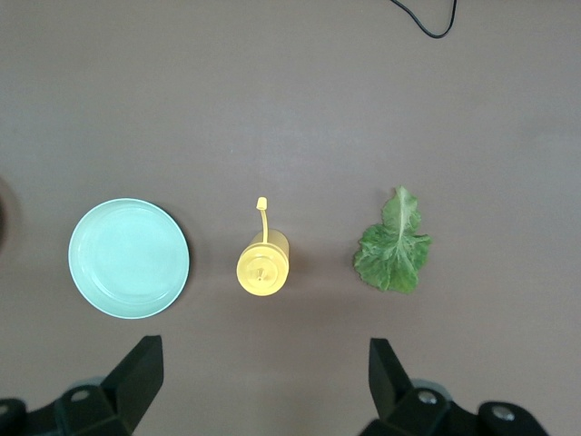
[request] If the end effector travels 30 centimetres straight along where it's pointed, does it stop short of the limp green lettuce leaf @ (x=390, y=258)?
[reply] yes
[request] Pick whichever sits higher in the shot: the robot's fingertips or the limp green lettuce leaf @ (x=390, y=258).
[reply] In the shot, the limp green lettuce leaf @ (x=390, y=258) appears higher than the robot's fingertips.
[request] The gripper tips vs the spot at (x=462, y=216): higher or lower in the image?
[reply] The gripper tips are lower in the image.
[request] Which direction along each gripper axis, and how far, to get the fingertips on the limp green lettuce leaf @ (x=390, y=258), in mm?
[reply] The gripper should go 173 millimetres right, 49 millimetres down and 398 millimetres forward.
